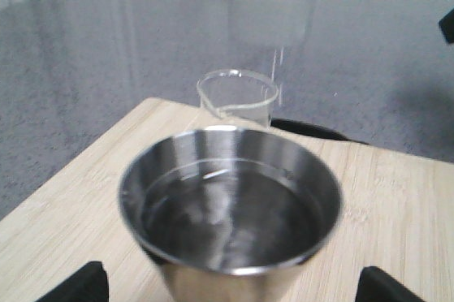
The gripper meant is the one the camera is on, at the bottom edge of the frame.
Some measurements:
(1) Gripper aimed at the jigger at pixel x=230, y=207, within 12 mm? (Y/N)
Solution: N.
